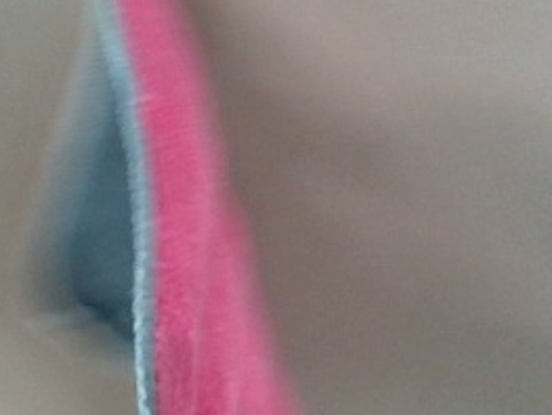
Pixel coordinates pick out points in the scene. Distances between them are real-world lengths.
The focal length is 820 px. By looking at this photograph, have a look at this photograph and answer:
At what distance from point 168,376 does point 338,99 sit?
194 mm

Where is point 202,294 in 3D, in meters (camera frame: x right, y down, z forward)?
(-0.017, 0.019, 0.180)

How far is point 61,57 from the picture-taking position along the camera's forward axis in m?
0.32

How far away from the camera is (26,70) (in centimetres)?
32.2

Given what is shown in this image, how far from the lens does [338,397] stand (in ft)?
1.24

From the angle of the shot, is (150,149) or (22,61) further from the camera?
(22,61)

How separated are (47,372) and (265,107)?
157 millimetres

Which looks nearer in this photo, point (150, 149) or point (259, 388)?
point (150, 149)

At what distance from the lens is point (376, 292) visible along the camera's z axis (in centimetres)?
36.2

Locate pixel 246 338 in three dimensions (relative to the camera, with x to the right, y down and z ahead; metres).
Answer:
(-0.014, 0.059, 0.365)

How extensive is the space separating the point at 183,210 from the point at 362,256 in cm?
16.7

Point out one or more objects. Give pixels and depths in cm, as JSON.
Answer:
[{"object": "towel", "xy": [181, 212], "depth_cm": 20.0}]

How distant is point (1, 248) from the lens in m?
0.35

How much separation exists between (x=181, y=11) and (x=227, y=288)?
121 millimetres

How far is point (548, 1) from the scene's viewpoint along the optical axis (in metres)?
0.32

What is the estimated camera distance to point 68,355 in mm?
365

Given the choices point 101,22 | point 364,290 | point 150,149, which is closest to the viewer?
point 150,149

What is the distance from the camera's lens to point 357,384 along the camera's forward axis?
0.38m
